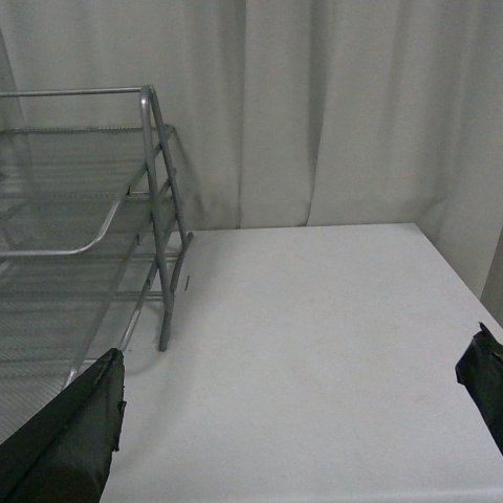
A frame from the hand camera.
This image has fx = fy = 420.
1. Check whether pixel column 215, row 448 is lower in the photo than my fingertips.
yes
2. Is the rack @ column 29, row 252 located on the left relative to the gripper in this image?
yes
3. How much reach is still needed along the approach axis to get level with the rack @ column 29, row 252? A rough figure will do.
~9 inches
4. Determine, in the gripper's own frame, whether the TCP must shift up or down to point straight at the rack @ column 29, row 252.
down
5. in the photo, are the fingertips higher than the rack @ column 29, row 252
no
